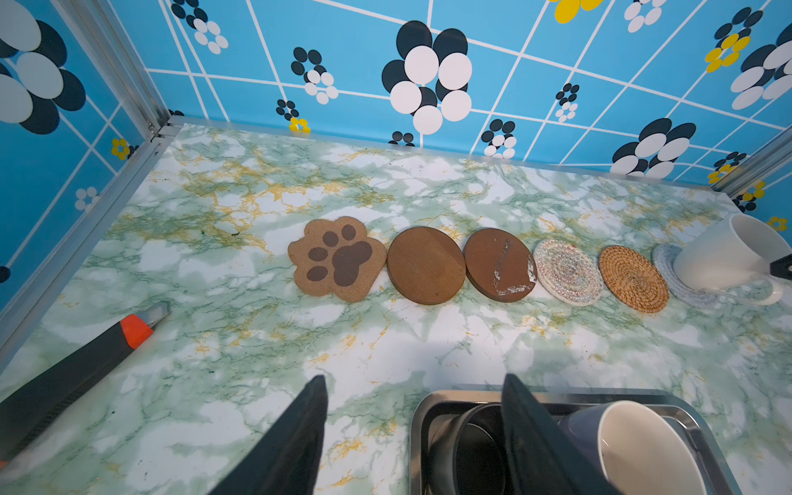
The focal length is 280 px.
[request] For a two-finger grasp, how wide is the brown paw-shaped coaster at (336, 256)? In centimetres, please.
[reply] About 11.5 cm
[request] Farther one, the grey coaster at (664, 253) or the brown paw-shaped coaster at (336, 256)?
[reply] The grey coaster
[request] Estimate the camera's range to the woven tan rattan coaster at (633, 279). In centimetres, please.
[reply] About 43.3 cm
